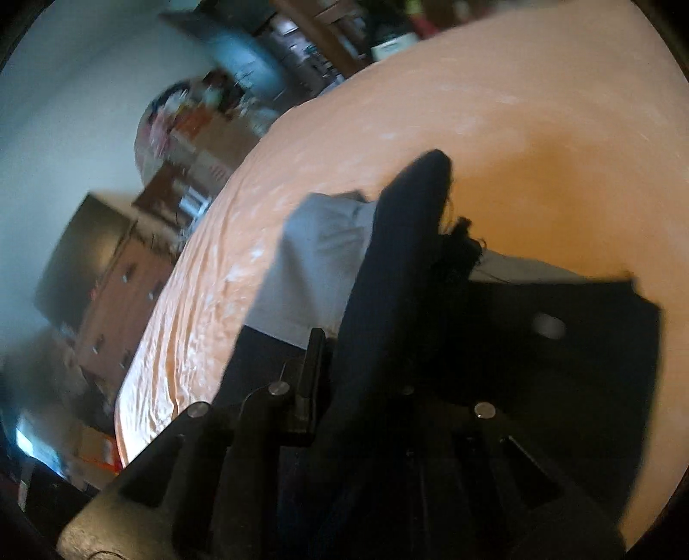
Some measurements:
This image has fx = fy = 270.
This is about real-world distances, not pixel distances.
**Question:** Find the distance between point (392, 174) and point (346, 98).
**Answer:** 0.467 metres

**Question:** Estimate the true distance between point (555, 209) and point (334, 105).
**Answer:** 0.646 metres

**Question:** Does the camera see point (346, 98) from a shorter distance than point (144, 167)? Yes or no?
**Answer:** yes

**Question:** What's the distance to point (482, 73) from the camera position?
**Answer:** 0.285 metres

